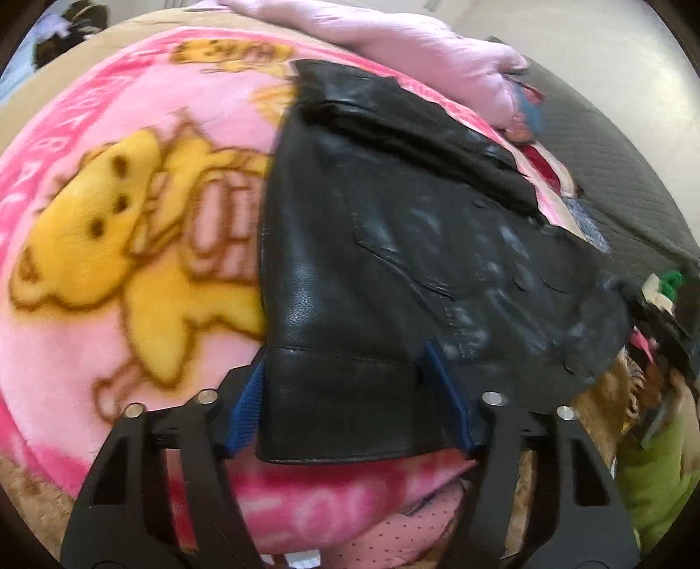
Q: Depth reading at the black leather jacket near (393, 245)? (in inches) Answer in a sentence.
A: The depth of the black leather jacket near (393, 245) is 6.7 inches.
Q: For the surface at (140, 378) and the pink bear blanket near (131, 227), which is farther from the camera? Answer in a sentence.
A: Ranking the surface at (140, 378) and the pink bear blanket near (131, 227) by depth, the farther comes out as the pink bear blanket near (131, 227).
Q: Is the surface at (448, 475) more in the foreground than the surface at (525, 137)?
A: yes
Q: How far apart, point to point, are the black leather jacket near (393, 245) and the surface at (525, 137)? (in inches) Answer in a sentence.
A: The distance of the black leather jacket near (393, 245) from the surface at (525, 137) is about 50.8 inches.
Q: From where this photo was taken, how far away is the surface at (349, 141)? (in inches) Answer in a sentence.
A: From where the picture was taken, the surface at (349, 141) is about 9.9 inches away.
